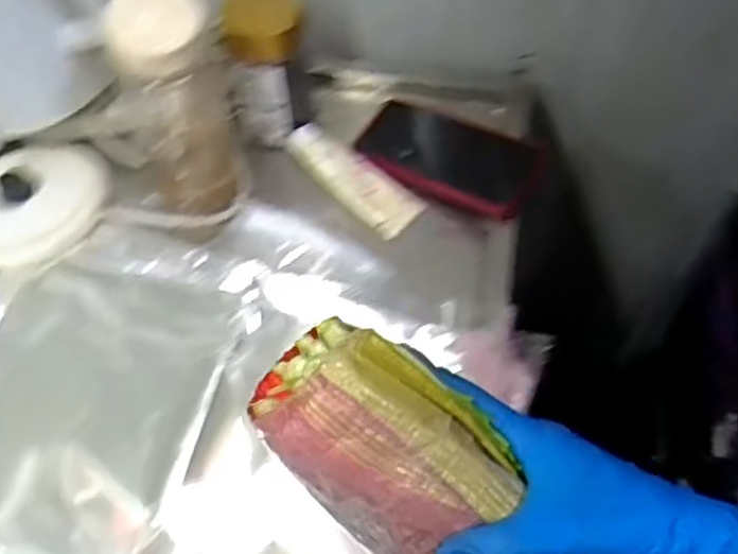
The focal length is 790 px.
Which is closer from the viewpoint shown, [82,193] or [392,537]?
[392,537]

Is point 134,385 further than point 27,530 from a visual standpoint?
Yes

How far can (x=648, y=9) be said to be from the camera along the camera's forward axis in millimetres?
757

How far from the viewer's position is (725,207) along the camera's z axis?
0.869 metres

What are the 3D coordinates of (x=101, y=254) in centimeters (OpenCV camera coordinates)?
(-22.6, -1.9, 65.7)

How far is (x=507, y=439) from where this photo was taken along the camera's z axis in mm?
399

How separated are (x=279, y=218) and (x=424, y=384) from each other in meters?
0.358

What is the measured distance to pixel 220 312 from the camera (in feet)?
2.030

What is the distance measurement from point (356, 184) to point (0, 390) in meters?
0.345

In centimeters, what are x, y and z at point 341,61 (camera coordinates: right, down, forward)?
(-2.7, -21.7, 79.6)

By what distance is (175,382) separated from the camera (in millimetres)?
591

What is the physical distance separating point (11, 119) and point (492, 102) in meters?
0.460

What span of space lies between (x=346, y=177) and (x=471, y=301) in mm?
167

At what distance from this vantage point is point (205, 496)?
1.804ft

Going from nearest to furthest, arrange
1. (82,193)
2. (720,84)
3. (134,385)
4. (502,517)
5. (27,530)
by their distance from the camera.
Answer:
(502,517)
(27,530)
(134,385)
(82,193)
(720,84)

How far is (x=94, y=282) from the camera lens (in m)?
0.641

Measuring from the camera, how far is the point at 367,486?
0.365 meters

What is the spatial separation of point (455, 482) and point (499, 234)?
349 millimetres

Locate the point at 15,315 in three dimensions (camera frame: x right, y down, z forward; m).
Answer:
(-0.289, 0.032, 0.633)

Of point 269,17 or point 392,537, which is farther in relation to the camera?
point 269,17

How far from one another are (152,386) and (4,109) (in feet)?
1.042

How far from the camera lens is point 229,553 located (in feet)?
1.744

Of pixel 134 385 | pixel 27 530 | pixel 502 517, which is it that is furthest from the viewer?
pixel 134 385
